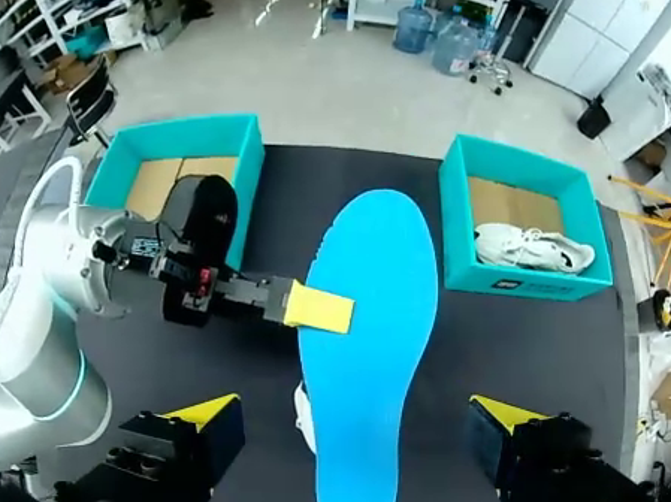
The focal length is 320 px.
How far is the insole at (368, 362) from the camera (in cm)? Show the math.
Real size ~ 7.3 cm
Opposite edges: (300, 353), (414, 369)
Size in the image = sqrt((414 - 300)**2 + (369 - 353)**2) = 115 px
Depth = focal length * real size / size in the image = 320 * 7.3 / 115 = 20.3 cm
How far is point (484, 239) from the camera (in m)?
0.599
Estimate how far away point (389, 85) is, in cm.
181.8
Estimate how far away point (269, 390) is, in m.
0.540
